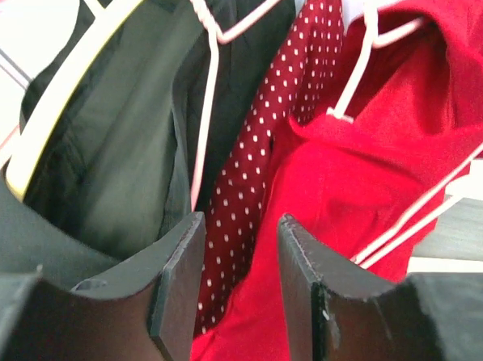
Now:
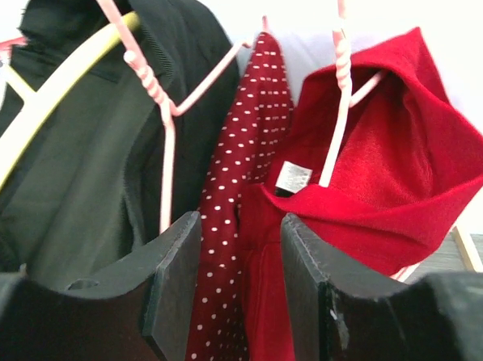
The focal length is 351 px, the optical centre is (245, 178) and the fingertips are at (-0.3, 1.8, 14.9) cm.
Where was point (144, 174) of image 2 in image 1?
[191, 94]
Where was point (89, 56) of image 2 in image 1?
out of view
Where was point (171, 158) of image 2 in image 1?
[214, 83]
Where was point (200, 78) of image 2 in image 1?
[250, 9]
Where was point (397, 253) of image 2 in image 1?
[397, 186]
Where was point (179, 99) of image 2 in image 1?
[226, 27]
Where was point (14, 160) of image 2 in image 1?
[80, 78]
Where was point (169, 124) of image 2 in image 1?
[214, 50]
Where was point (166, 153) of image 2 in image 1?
[209, 76]
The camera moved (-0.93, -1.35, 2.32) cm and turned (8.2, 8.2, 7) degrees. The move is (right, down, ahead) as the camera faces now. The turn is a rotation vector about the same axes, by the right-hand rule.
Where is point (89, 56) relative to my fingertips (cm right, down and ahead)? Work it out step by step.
Match in image 1: out of view, so can't triangulate
Depth by eye ≈ 17.1 cm
Right of the camera = (x - centre x) * depth / focal length = (89 - 245) * 17.1 / 351 = -7.6 cm
Down from the camera = (y - centre y) * depth / focal length = (56 - 178) * 17.1 / 351 = -5.9 cm
From the fingertips = (right, down, depth) - fingertips = (-7.6, -5.9, 17.1) - (-0.3, 1.8, 14.9) = (-7.3, -7.7, 2.2) cm
Between the fingers? no
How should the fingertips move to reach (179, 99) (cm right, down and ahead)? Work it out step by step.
Match in image 1: (226, 27)
Lens distortion: too large to triangulate
Depth by eye ≈ 17.7 cm
Right of the camera = (x - centre x) * depth / focal length = (179 - 245) * 17.7 / 351 = -3.3 cm
Down from the camera = (y - centre y) * depth / focal length = (99 - 178) * 17.7 / 351 = -4.0 cm
From the fingertips = (right, down, depth) - fingertips = (-3.3, -4.0, 17.7) - (-0.3, 1.8, 14.9) = (-3.0, -5.8, 2.8) cm
Between the fingers? no
